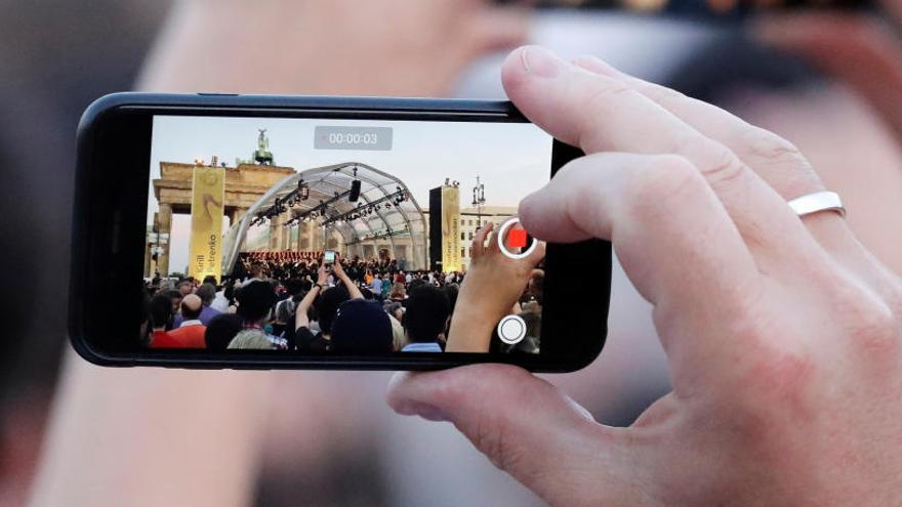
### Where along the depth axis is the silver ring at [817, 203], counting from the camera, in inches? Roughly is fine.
8 inches

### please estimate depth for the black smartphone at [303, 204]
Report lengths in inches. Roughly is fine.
10 inches

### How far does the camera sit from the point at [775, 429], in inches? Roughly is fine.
8 inches

